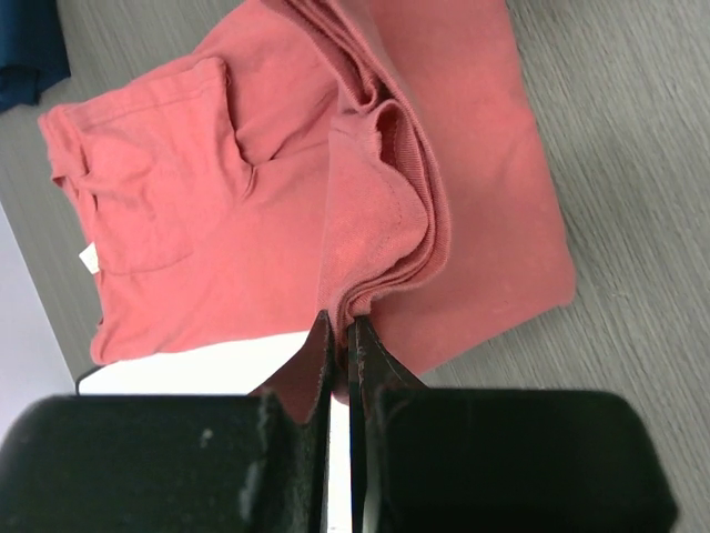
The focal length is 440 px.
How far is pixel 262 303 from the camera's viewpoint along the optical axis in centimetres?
33.7

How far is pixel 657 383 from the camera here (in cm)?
22.9

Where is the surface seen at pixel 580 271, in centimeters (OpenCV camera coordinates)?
(12.3, 0.1, 23.7)

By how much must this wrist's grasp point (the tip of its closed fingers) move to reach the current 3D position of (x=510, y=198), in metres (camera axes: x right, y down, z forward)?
(0.083, -0.054, 0.073)

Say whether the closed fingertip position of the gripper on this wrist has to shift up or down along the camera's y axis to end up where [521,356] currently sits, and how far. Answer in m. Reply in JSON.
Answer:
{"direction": "down", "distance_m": 0.035}

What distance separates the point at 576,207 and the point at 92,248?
0.43m

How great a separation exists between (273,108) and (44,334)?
0.44 m

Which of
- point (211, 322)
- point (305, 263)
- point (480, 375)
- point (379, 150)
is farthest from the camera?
point (211, 322)

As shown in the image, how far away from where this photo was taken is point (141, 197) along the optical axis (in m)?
0.39

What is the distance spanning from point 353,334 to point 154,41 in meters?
0.35

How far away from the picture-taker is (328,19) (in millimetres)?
129

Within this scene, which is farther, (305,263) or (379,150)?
(305,263)

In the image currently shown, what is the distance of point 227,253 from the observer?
0.34m

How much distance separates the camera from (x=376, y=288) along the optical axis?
140mm

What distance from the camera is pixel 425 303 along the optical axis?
0.20 metres

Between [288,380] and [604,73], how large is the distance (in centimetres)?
22.2

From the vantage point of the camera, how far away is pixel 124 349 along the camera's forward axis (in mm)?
420

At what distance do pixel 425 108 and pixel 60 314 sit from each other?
511 millimetres

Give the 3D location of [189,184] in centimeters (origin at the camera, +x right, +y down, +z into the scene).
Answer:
(-13.7, -6.9, 35.5)

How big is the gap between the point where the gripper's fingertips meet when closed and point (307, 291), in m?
0.17

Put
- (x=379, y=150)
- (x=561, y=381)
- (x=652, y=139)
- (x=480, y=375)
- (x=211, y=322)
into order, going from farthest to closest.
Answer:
(x=211, y=322) > (x=480, y=375) > (x=561, y=381) > (x=652, y=139) > (x=379, y=150)

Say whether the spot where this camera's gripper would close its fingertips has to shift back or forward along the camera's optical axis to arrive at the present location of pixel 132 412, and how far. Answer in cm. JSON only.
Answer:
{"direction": "back", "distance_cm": 11.7}

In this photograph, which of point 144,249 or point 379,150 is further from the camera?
point 144,249

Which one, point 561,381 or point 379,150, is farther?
point 561,381

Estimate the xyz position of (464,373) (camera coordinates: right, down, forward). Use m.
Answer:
(0.070, 0.068, 0.281)

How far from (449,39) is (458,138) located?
5.1 cm

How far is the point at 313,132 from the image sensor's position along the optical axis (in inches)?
11.43
